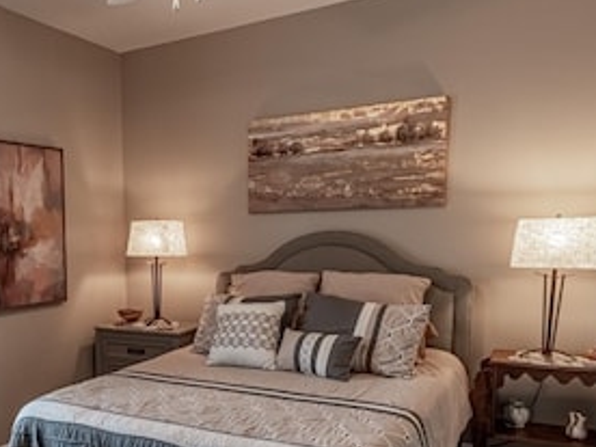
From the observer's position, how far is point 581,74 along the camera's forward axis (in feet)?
12.1

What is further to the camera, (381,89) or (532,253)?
(381,89)

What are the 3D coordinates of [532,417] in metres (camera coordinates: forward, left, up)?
(3.67, -1.21, -1.07)

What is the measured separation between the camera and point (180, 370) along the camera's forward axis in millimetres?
2990

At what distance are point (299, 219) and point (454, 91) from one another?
1.11 m

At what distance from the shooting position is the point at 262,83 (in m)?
4.23

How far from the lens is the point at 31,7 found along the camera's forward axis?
3532mm

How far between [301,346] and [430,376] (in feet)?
1.97

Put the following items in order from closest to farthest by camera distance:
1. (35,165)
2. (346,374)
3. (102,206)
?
1. (346,374)
2. (35,165)
3. (102,206)

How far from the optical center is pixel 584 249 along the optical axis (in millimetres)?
3274

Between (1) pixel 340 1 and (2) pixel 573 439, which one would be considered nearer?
(2) pixel 573 439

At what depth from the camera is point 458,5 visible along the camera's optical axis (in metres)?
3.86

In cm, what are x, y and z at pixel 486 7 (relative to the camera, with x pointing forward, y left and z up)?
(382, -93, 112)

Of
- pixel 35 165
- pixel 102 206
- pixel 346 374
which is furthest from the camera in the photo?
pixel 102 206

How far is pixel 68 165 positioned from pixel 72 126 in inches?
10.3

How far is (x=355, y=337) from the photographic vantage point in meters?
3.13

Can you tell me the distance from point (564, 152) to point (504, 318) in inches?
35.8

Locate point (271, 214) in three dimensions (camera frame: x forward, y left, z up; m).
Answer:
(4.19, 0.20, 0.05)

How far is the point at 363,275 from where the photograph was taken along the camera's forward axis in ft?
12.2

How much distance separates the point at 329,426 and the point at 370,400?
0.41m

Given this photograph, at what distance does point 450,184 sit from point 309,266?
0.91 meters

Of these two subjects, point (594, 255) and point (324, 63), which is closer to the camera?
point (594, 255)

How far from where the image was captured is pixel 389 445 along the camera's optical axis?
2179mm
